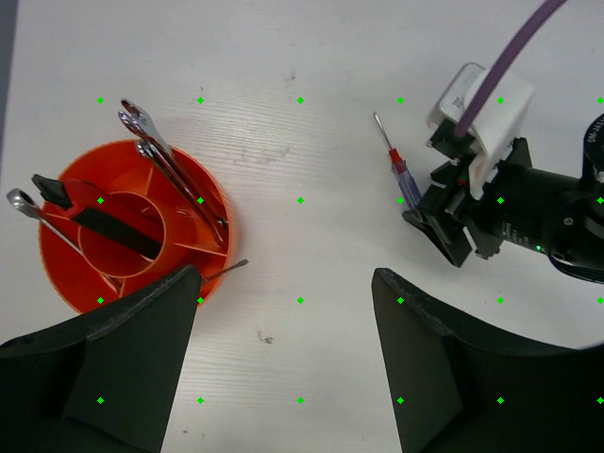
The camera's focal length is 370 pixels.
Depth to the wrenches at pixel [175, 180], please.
29.1 centimetres.
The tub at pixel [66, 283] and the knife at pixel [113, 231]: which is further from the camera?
The tub.
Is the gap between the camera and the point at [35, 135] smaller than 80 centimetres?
Yes.
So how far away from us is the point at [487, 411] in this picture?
6.1 centimetres.
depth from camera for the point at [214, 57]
38.2 centimetres.
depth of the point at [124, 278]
27.8 centimetres.
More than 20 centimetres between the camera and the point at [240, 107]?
Yes.
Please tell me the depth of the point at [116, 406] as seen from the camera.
8.5 centimetres.
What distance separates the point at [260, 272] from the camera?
37.9 centimetres.
